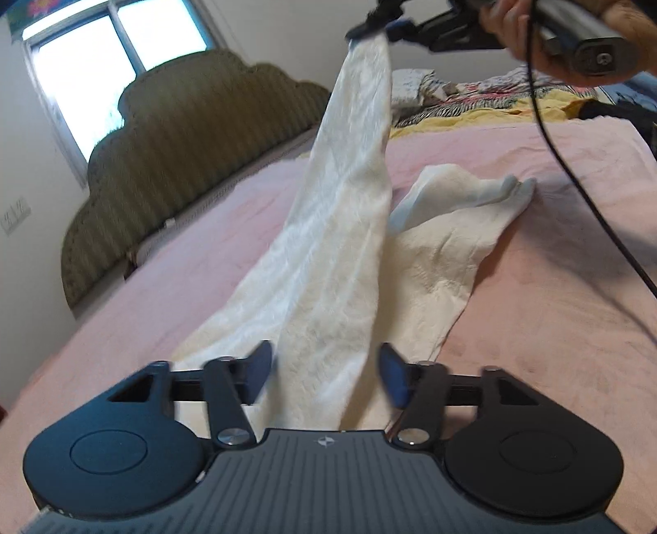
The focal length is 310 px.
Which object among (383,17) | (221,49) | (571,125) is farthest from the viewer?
(221,49)

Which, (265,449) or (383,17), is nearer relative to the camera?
(265,449)

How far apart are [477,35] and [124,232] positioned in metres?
1.44

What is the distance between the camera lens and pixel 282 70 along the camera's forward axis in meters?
1.71

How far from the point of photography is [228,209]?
0.56 meters

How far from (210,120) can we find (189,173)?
32.3 cm

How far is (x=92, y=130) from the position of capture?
3.442ft

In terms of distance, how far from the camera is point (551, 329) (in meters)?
0.12

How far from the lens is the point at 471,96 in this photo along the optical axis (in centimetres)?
67.8

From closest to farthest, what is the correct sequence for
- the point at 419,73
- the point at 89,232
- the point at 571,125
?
the point at 571,125 < the point at 419,73 < the point at 89,232

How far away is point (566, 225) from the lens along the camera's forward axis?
0.513 ft

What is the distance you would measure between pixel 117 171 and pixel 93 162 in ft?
0.45

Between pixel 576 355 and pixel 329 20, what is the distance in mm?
2381

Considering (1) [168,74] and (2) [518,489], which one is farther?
(1) [168,74]

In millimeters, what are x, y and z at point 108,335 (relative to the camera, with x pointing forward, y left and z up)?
(351, 309, -78)

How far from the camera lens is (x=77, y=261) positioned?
1015mm

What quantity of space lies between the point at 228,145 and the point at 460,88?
1181 mm

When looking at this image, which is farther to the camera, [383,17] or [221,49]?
[221,49]

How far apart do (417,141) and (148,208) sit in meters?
1.28

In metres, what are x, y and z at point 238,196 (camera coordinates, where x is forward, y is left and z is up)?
(0.620, 0.188, 0.178)

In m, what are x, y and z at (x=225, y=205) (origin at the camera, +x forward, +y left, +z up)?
(0.611, 0.213, 0.157)

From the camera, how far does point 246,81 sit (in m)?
1.50

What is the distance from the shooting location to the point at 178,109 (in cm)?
126.5
